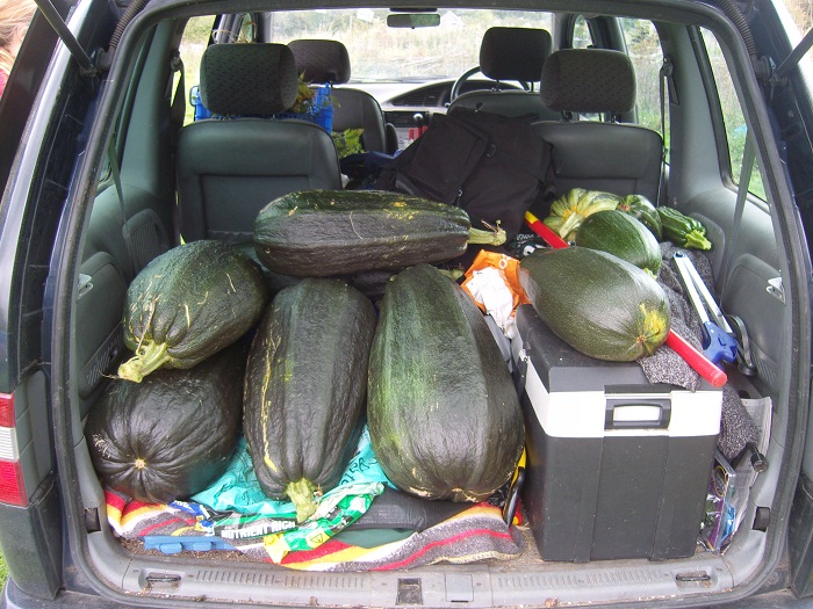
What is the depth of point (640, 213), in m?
1.88
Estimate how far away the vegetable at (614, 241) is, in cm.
181.2
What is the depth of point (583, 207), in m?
1.90
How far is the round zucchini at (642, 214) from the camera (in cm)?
193.6
